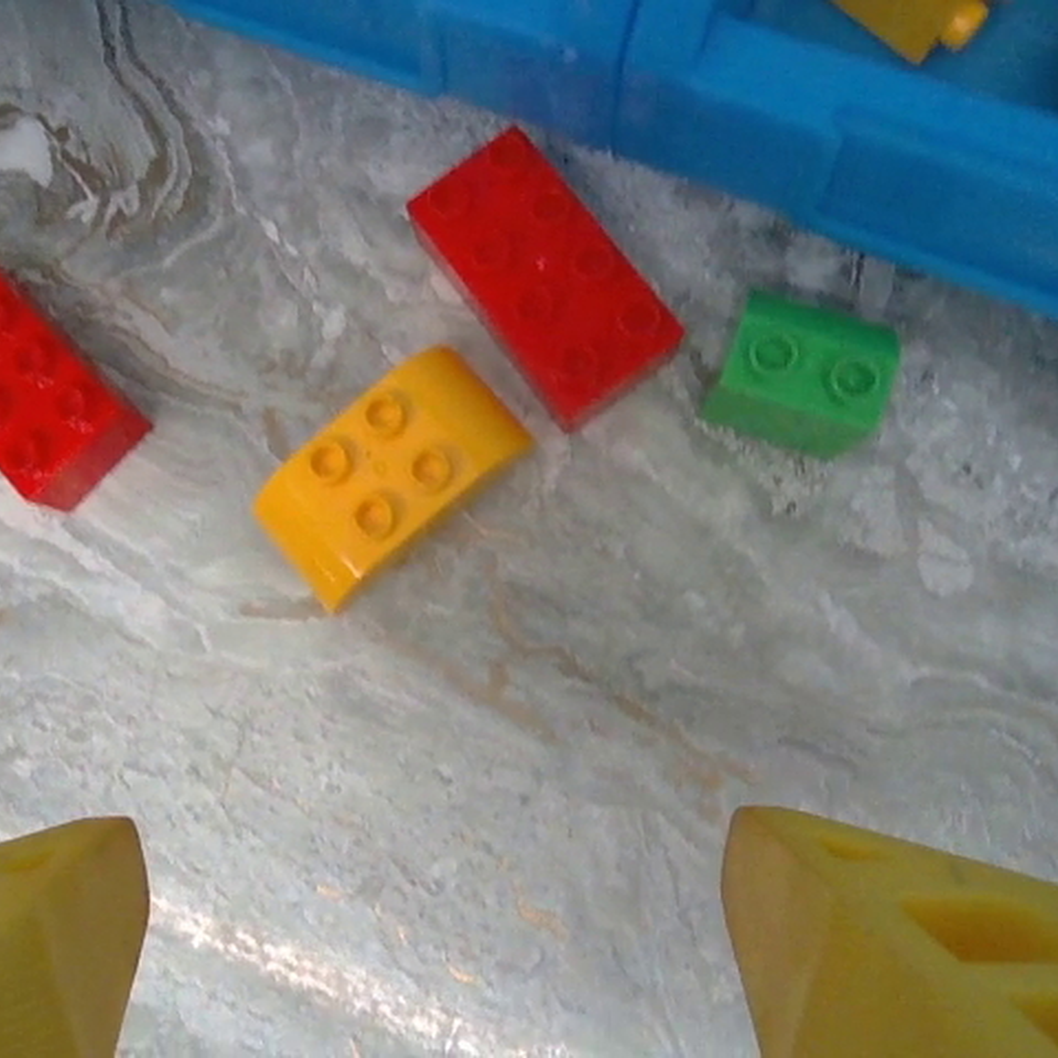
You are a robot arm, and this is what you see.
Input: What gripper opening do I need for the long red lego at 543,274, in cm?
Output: 3.2 centimetres
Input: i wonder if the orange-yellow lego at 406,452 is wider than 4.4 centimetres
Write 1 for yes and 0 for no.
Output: 0
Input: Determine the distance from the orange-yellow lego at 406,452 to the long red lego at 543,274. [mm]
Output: 50 millimetres
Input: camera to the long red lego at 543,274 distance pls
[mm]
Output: 191 millimetres
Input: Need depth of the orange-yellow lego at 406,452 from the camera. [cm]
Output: 18.9 centimetres
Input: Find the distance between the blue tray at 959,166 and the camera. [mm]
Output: 147 millimetres
